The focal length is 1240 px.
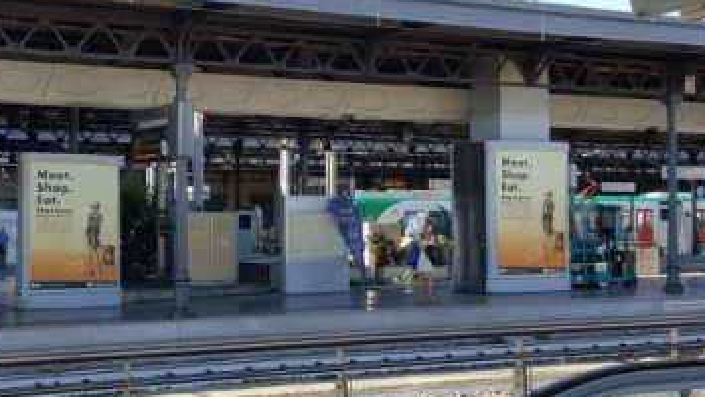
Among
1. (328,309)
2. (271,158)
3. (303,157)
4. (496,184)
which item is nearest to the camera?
(328,309)

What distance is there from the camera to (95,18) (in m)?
21.9

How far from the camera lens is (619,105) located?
29.8 metres

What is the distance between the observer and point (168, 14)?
22.4 metres

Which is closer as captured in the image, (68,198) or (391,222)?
(68,198)

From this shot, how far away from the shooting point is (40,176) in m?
22.3

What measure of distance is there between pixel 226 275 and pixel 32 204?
7805 mm

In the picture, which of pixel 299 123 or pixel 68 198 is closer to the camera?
pixel 68 198

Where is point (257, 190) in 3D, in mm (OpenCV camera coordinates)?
(-5009, -418, 65273)

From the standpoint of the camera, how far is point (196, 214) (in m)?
28.3

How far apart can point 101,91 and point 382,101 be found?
626 cm

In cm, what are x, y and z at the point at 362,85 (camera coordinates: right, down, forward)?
(20, -235, 2598)

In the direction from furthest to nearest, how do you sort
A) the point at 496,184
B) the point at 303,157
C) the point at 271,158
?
the point at 271,158, the point at 303,157, the point at 496,184

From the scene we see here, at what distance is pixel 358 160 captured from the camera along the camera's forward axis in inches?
1987

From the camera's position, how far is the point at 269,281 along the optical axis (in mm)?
28463

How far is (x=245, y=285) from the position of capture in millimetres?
29529

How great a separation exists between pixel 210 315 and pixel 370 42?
24.2 feet

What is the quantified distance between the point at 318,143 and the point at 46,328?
81.9 feet

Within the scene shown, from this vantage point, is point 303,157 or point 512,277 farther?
point 303,157

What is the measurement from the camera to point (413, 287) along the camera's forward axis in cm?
2951

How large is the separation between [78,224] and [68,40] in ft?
11.5

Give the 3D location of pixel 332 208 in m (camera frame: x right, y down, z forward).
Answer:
(-0.42, 0.20, 25.88)

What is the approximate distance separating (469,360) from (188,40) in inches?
628
